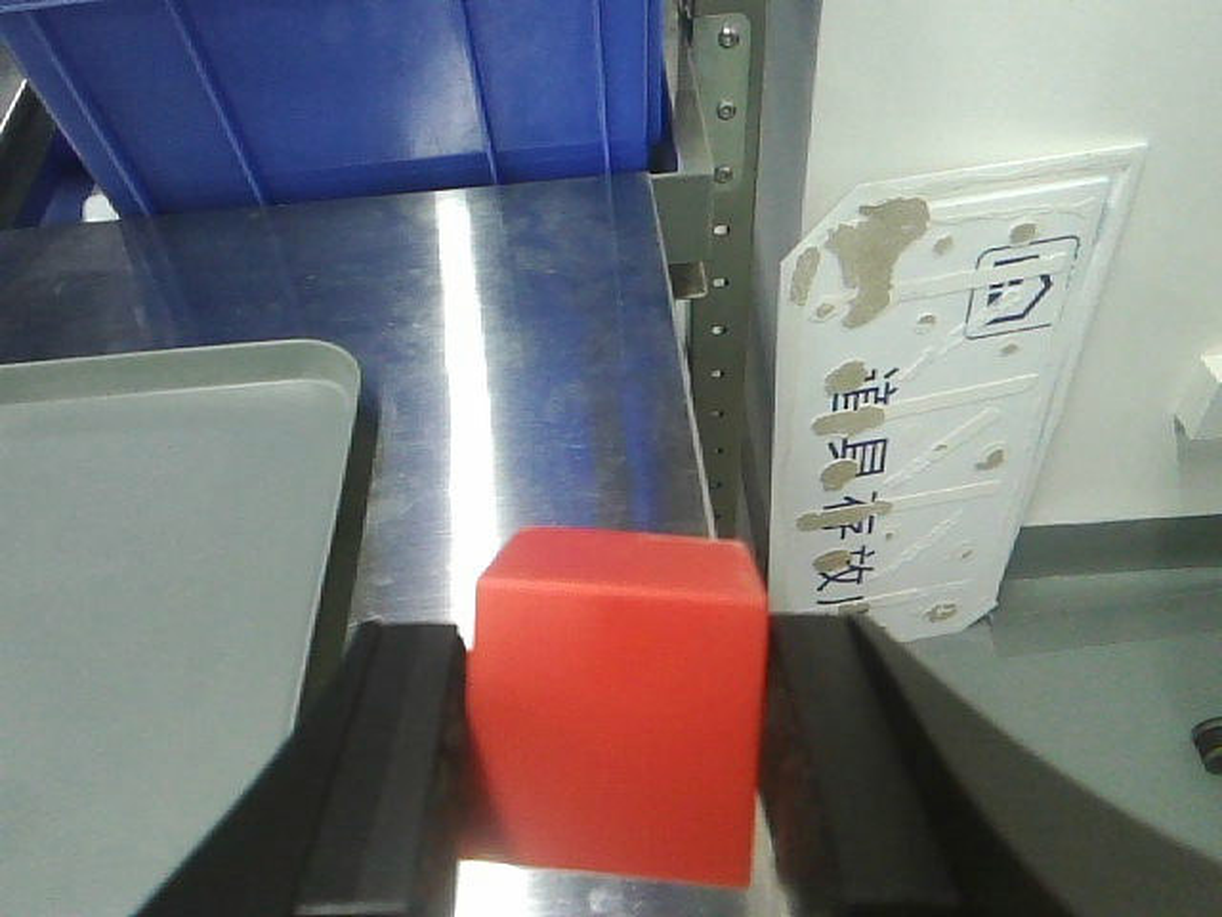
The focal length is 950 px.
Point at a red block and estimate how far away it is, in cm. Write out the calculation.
Location: (617, 660)
Edges: (601, 870), (626, 534)
Span in the image = √((626 − 601)² + (870 − 534)²) = 337 px
Physical span ≈ 3.7 cm
Distance from the camera = focal length × physical span / span in the image = 950 × 3.7 / 337 = 10.4 cm
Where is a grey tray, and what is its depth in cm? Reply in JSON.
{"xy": [172, 478], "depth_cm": 37.2}
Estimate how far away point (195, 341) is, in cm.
44.4
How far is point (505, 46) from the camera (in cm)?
47.4
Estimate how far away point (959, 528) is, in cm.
107.1
